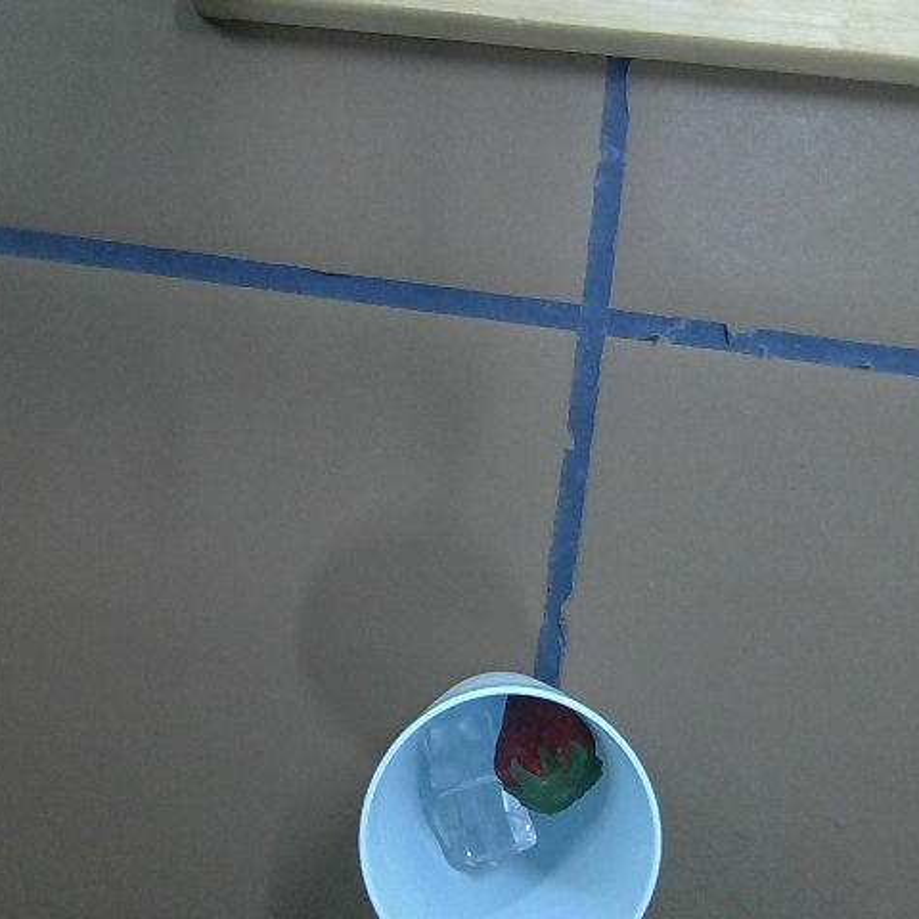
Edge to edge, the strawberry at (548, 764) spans 37 mm.
